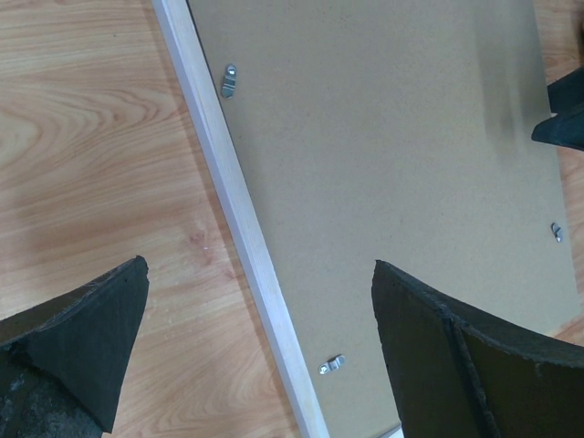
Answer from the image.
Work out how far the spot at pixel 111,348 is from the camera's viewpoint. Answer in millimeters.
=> Depth: 108 millimeters.
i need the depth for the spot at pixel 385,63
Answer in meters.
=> Estimated at 0.321 meters.
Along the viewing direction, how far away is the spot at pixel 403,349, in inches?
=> Looks like 4.7 inches.
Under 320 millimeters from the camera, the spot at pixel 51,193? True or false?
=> True
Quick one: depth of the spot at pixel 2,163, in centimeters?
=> Approximately 21.2 centimeters.
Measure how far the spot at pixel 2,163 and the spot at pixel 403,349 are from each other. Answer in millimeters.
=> Best guess: 231 millimeters.
